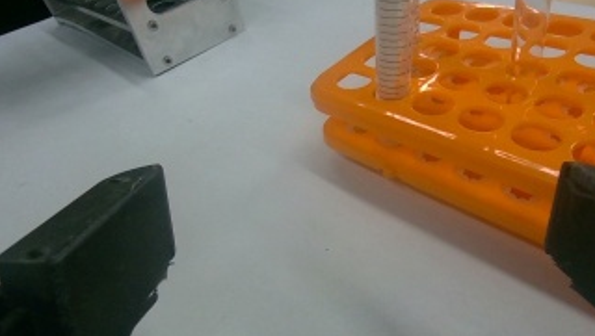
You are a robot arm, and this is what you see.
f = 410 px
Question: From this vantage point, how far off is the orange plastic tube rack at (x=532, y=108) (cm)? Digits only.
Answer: 15.9

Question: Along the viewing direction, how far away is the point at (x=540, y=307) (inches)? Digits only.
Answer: 5.7

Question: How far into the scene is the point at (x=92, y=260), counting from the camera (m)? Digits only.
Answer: 0.067

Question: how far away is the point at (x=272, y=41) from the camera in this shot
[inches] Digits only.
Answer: 14.5

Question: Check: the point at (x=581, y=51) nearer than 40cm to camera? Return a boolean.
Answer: true

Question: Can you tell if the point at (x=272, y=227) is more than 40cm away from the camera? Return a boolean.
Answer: false

